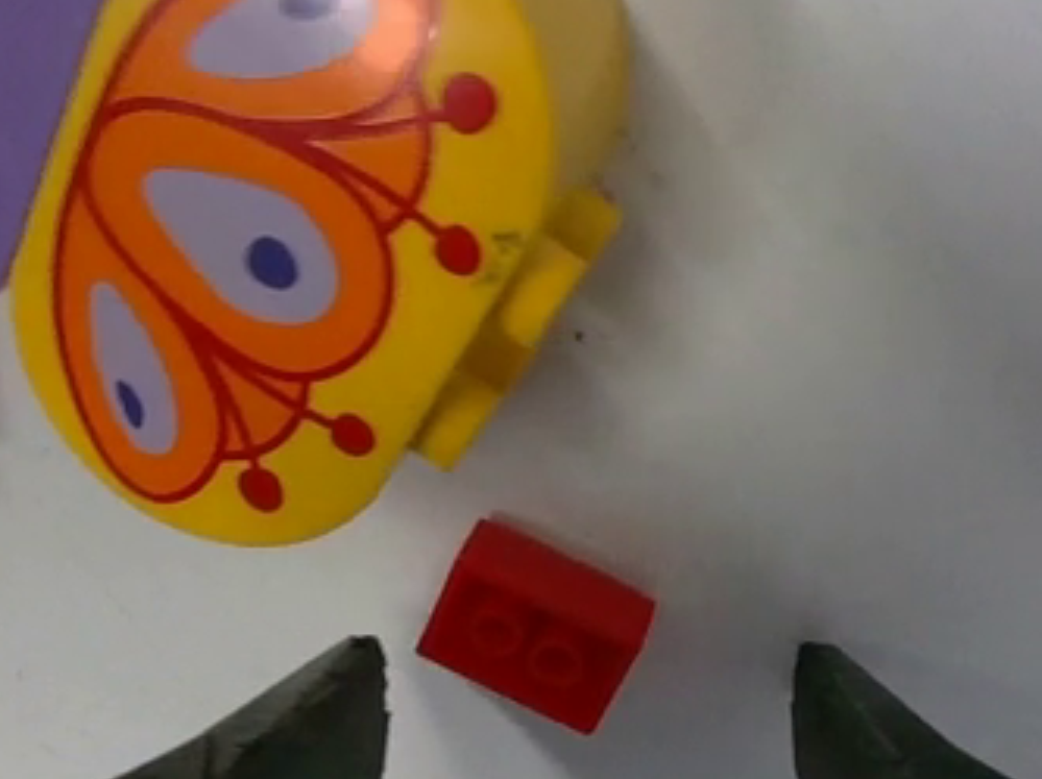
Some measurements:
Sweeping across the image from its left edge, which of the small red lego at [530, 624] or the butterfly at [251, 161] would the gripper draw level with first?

The butterfly.

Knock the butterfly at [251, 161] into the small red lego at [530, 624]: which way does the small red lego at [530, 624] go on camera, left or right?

Right.

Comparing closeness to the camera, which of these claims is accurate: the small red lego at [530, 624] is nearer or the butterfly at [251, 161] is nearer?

The butterfly is nearer.

